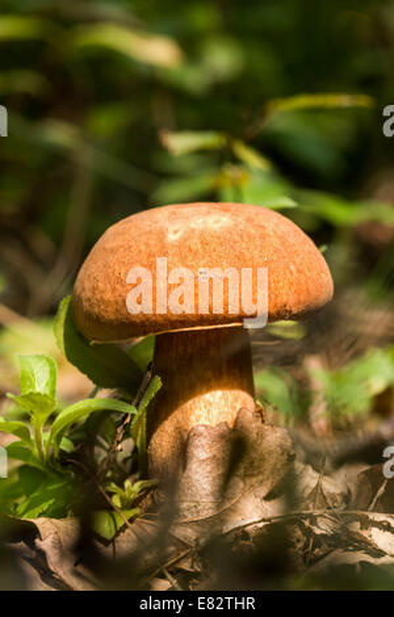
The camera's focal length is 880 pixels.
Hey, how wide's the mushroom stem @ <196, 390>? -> roughly 4.3 cm
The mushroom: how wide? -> roughly 10.7 cm
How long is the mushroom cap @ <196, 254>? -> roughly 9.2 cm
